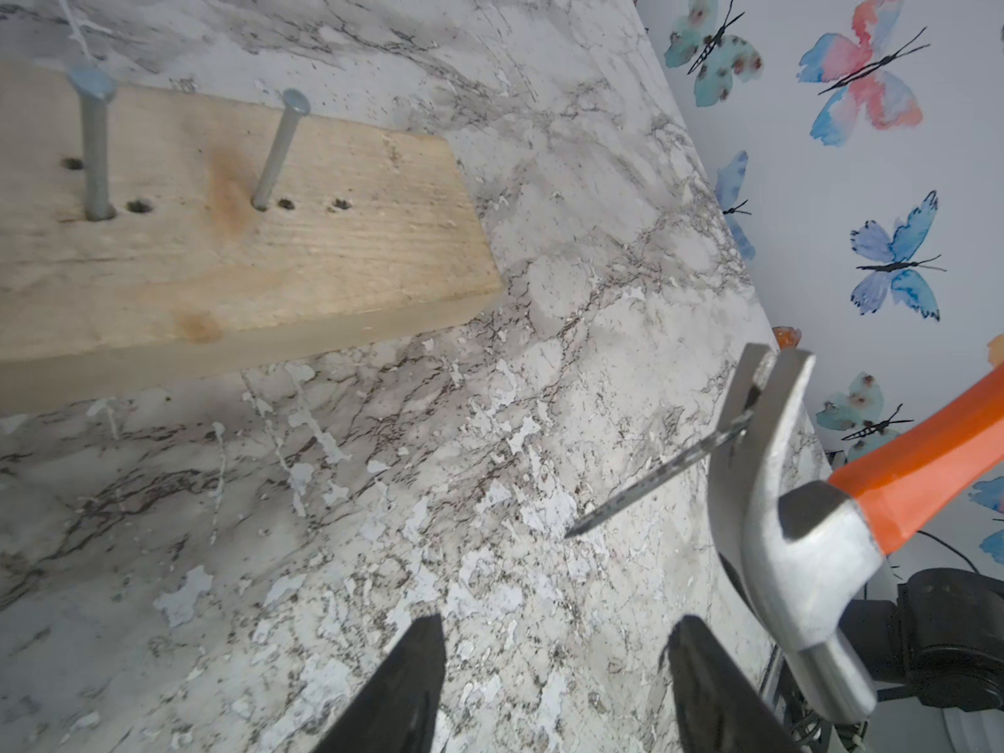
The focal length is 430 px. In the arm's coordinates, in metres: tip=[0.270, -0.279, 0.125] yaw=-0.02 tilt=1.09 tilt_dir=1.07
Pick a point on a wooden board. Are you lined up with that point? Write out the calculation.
Wooden board: pixel (73, 307)
Where the gripper would land if lowered straight down: (362, 621)
Error right in the image ≈ -0.103 m
Error up in the image ≈ 0.072 m
Image right, in the arm's axes = (cos(yaw), sin(yaw)) = (cos(-0.02), sin(-0.02)) = (1.000, -0.020)
Image up, in the arm's axes = (-sin(yaw), cos(yaw)) = (0.020, 1.000)
Move = error right × image right + error up × image up = -0.103 × (1.000, -0.020) + 0.072 × (0.020, 1.000) = (-0.102, 0.074) m
New position = tip + move = (0.270, -0.279) + (-0.102, 0.074) = (0.168, -0.205) m
Distance to move = √((-0.102)² + 0.074²) = 0.126 m
Lined up (within 0.02 m)? 0.126 ≥ 0.02, so no
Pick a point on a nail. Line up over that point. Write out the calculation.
Nail: pixel (269, 168)
Where the gripper would land if lowered straight down: (362, 621)
Error right in the image ≈ -0.074 m
Error up in the image ≈ 0.124 m
Image right, in the arm's axes = (cos(yaw), sin(yaw)) = (cos(-0.02), sin(-0.02)) = (1.000, -0.020)
Image up, in the arm's axes = (-sin(yaw), cos(yaw)) = (0.020, 1.000)
Move = error right × image right + error up × image up = -0.074 × (1.000, -0.020) + 0.124 × (0.020, 1.000) = (-0.072, 0.125) m
New position = tip + move = (0.270, -0.279) + (-0.072, 0.125) = (0.198, -0.154) m
Distance to move = √((-0.072)² + 0.125²) = 0.144 m
Lined up to begin with (within 0.02 m)? 0.144 ≥ 0.02, so no
